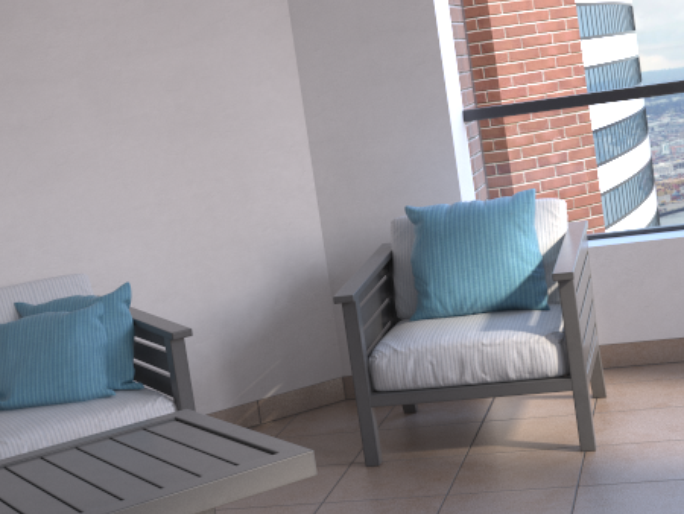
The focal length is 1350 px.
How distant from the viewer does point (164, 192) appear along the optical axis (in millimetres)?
5134

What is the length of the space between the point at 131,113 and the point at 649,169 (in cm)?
210

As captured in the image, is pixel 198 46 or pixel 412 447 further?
pixel 198 46

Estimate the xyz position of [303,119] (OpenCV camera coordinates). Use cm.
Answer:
(-16, -56, 543)

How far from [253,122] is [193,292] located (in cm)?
71

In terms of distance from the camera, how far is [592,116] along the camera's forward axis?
18.0 feet

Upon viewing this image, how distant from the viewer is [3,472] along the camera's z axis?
3365mm

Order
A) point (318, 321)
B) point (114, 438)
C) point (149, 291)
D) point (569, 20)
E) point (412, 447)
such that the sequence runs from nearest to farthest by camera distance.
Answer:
point (114, 438) → point (412, 447) → point (149, 291) → point (318, 321) → point (569, 20)

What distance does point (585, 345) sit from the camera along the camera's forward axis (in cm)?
448

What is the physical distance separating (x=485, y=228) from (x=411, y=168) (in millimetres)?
685

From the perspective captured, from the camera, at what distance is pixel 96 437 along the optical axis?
3558mm

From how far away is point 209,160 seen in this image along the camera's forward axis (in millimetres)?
5223

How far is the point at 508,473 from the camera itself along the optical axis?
14.1ft

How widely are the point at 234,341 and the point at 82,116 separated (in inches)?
41.9

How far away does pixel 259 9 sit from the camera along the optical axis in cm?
531

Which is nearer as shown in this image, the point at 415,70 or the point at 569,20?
the point at 415,70

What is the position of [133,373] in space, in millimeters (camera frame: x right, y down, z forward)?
(-684, 379, 4440)

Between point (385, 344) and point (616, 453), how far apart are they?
2.77 feet

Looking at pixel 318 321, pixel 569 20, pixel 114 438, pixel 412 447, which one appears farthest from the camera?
pixel 569 20

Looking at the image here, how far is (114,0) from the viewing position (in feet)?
16.4

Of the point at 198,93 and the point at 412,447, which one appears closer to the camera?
the point at 412,447

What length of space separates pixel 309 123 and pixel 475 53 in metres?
2.71

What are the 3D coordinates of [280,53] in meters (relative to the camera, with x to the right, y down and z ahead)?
(-0.25, -0.81, 5.36)
